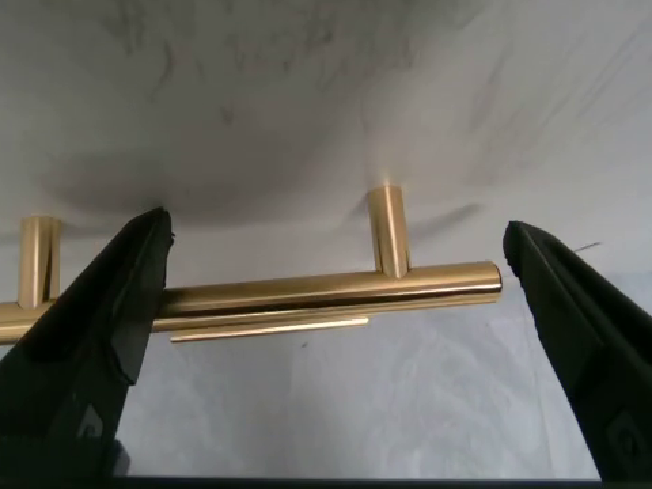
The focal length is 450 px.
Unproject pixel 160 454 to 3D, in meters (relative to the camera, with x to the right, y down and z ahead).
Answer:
(-0.173, 0.220, 0.462)

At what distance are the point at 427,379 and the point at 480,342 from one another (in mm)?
75

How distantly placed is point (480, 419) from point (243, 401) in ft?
0.850

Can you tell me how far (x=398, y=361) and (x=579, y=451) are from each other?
0.216 metres

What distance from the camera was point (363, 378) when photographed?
496 mm

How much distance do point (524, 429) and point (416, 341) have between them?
0.149 meters

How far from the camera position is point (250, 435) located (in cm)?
47.2

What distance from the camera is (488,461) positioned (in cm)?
48.7

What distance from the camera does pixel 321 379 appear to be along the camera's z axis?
492 millimetres

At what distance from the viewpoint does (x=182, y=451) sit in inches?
18.25

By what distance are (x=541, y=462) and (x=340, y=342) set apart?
25.0 cm

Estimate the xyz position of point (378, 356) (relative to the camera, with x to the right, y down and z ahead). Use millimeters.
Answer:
(58, 125, 503)

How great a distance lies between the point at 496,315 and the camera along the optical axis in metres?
0.525

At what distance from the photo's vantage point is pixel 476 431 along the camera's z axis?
0.492m

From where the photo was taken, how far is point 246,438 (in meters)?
0.471

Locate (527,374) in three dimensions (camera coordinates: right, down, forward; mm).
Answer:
(227, 146, 512)

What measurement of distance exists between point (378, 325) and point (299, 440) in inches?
5.94

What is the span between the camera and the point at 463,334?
51.7cm
